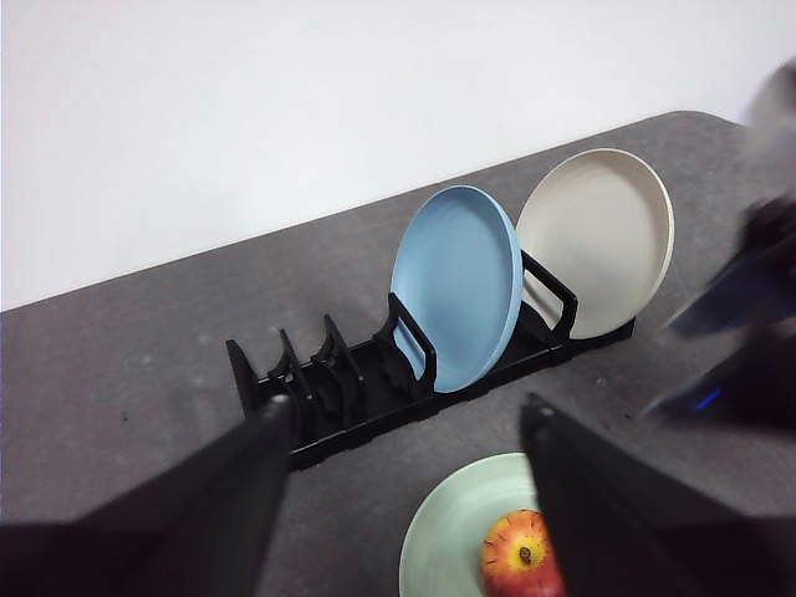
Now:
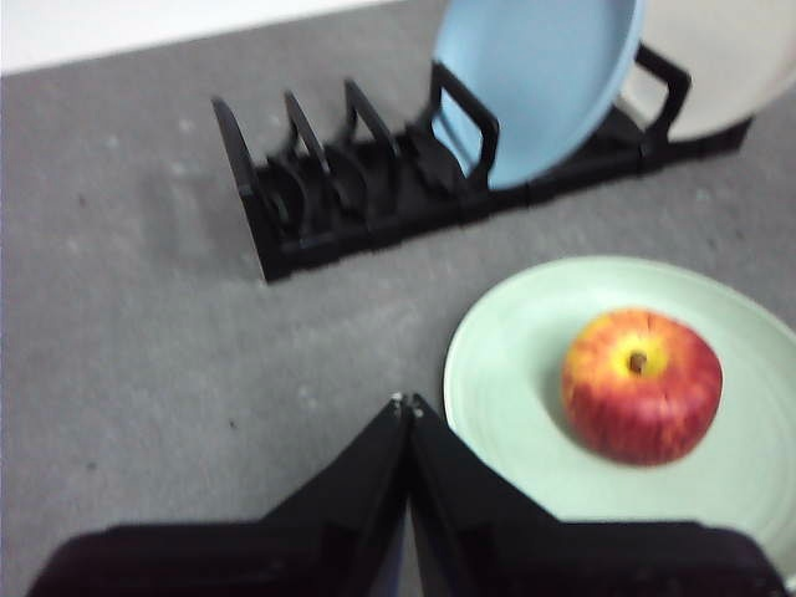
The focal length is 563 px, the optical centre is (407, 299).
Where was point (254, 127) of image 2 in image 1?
[256, 337]
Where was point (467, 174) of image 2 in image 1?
[418, 382]
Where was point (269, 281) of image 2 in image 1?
hidden
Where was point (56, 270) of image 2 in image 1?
[108, 483]
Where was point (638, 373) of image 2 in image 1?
[525, 563]
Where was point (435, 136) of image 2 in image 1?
[396, 343]
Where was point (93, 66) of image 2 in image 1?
[127, 286]
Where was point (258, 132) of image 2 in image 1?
[260, 342]
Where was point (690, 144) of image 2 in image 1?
[590, 339]
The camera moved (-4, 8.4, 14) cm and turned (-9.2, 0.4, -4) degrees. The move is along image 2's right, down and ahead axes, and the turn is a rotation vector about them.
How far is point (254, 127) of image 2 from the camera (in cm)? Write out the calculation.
Match in image 1: (256, 337)
Lens distortion: small
With the camera's turn undone = (256, 337) rotated by (9.2, -0.4, 4) degrees = (252, 236)
Shift in y = 236 - 127 = 109 px
Pixels from centre = 236 - 299 = -63 px
Depth = (focal length * move down - pixels from centre * move ahead) / shift = (563 * 8.4 - (-63) * 14) / 109 = (4729.2 - (-882)) / 109 = 5611.2 / 109 = 51.5 cm
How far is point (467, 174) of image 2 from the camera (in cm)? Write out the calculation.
Match in image 1: (418, 382)
Lens distortion: small
With the camera's turn undone = (418, 382) rotated by (9.2, -0.4, 4) degrees = (411, 291)
Shift in y = 291 - 174 = 117 px
Pixels from centre = 291 - 299 = -8 px
Depth = (focal length * move down - pixels from centre * move ahead) / shift = (563 * 8.4 - (-8) * 14) / 117 = (4729.2 - (-112)) / 117 = 4841.2 / 117 = 41.4 cm
